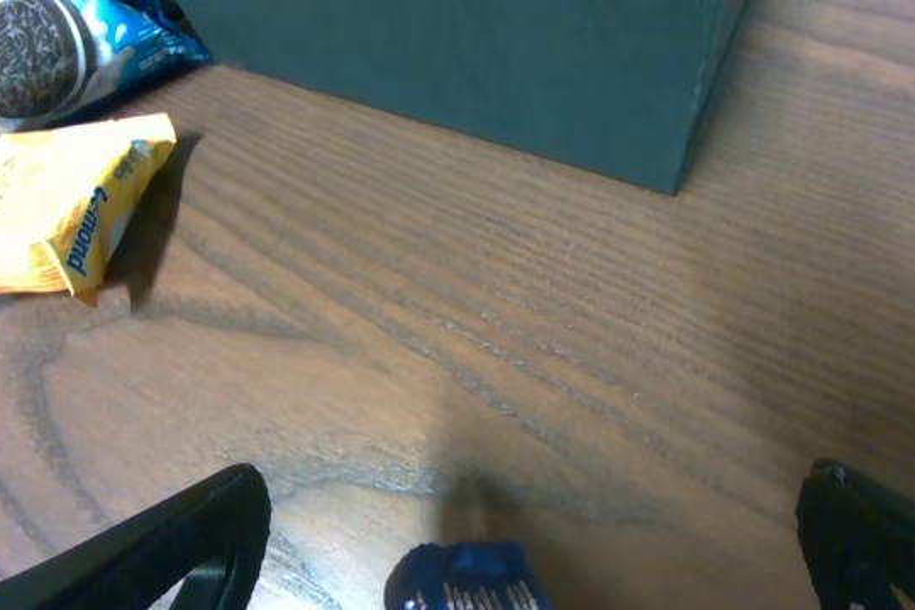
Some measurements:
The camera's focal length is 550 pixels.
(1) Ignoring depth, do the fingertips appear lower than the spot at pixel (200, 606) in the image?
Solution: No.
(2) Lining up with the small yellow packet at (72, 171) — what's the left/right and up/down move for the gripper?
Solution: Left by 15 centimetres / up by 4 centimetres.
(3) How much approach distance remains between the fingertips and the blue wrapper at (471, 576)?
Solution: Roughly 1 centimetre.
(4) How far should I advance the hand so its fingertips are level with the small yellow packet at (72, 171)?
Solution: Roughly 10 centimetres.
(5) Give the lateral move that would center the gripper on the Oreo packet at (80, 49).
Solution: Left by 17 centimetres.
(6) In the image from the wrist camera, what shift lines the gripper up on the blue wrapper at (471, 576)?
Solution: Left by 1 centimetre / down by 3 centimetres.
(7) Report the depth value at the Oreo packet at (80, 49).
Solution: Roughly 20 centimetres.
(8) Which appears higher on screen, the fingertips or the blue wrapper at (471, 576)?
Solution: In the photo, the fingertips appear higher than the blue wrapper at (471, 576).
